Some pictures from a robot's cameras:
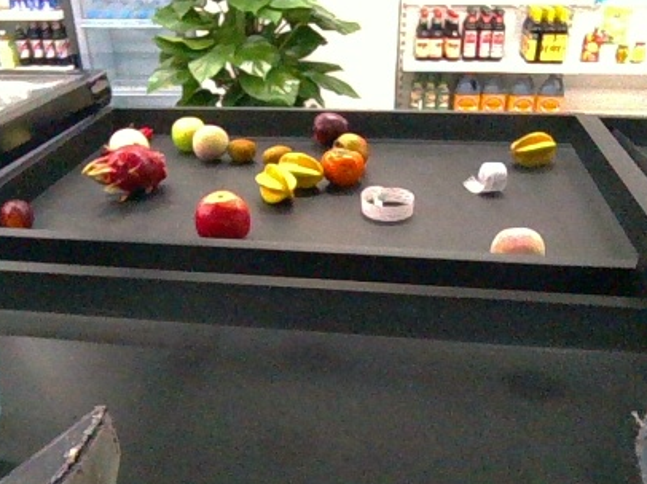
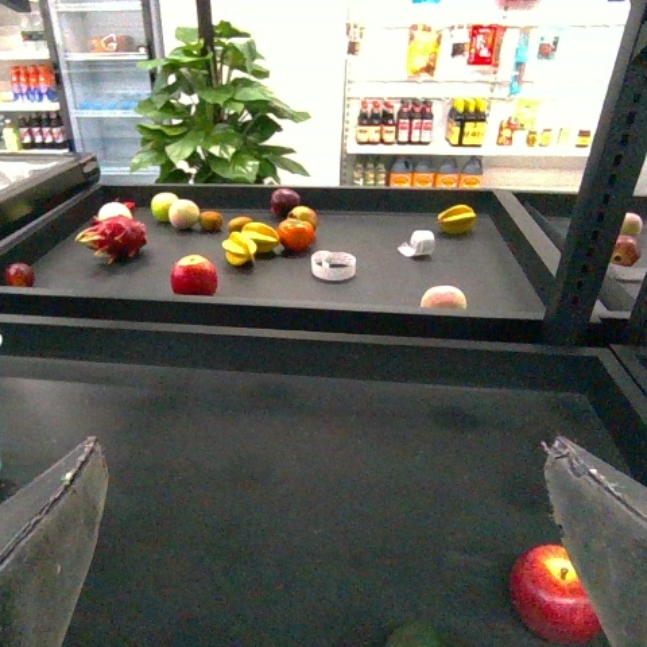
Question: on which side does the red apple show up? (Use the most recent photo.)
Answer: left

